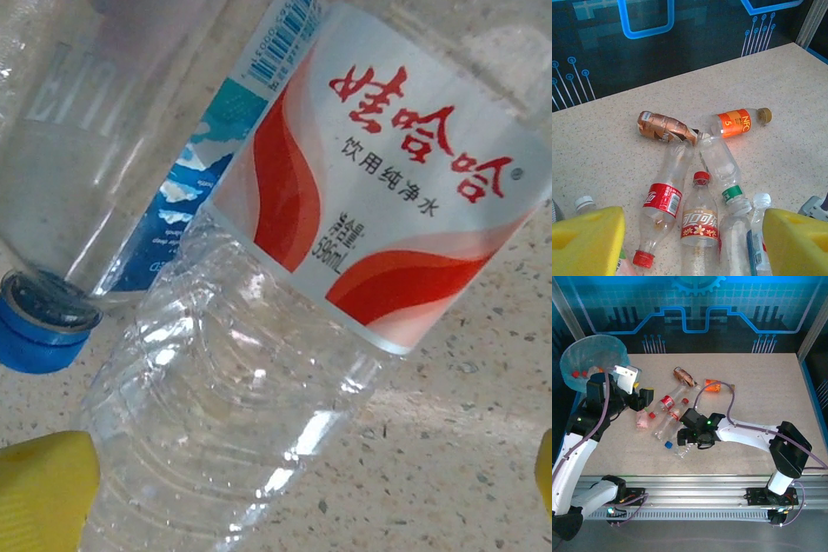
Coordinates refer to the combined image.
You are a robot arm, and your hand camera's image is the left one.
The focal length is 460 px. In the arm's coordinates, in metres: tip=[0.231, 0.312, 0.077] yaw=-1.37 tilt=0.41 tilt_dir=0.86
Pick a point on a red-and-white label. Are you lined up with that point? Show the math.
Red-and-white label: at (390, 197)
Where the gripper would land: (328, 429)
Offset right in the image: about 0.014 m
Offset up in the image: about 0.051 m
Image right, in the arm's axes = (cos(yaw), sin(yaw)) = (cos(-1.37), sin(-1.37)) = (0.199, -0.980)
Image up, in the arm's axes = (-sin(yaw), cos(yaw)) = (0.980, 0.199)
Move = offset right * image right + offset up * image up = 0.014 * (0.199, -0.980) + 0.051 * (0.980, 0.199) = (0.053, -0.004) m
Target = tip + move = (0.231, 0.312) + (0.053, -0.004) = (0.284, 0.308) m
Length of the move = sqrt(0.053^2 + (-0.004)^2) = 0.053 m
Lined up (within 0.02 m)? 0.053 >= 0.02, so no
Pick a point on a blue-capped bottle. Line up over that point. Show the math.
Blue-capped bottle: at (37, 326)
Where the gripper would land: (328, 429)
Offset right in the image: about -0.093 m
Offset up in the image: about 0.017 m
Image right, in the arm's axes = (cos(yaw), sin(yaw)) = (cos(-1.37), sin(-1.37)) = (0.199, -0.980)
Image up, in the arm's axes = (-sin(yaw), cos(yaw)) = (0.980, 0.199)
Move = offset right * image right + offset up * image up = -0.093 * (0.199, -0.980) + 0.017 * (0.980, 0.199) = (-0.002, 0.095) m
Target = tip + move = (0.231, 0.312) + (-0.002, 0.095) = (0.229, 0.407) m
Length of the move = sqrt((-0.002)^2 + 0.095^2) = 0.095 m
Already lined up (within 0.02 m)? 0.095 >= 0.02, so no
